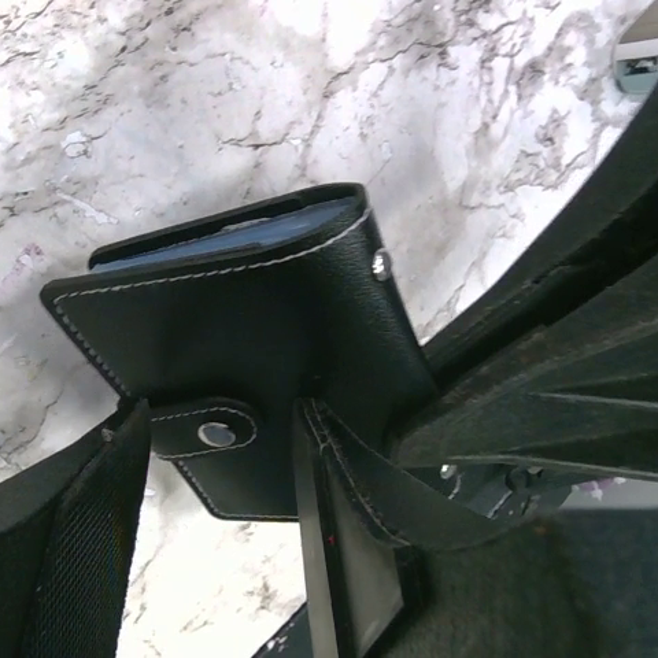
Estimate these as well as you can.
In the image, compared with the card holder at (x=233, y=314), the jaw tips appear lower.
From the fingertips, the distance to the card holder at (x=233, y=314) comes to 3.4 centimeters.
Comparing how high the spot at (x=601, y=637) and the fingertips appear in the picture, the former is lower.
